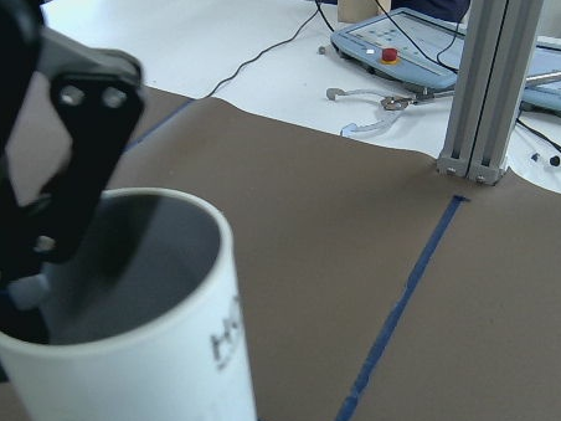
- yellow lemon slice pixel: not in view
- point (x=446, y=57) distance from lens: 106.4 cm
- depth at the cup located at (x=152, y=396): 18.5 cm
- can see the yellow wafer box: no
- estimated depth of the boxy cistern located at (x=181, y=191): no boxy cistern in this image
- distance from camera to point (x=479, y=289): 53.5 cm
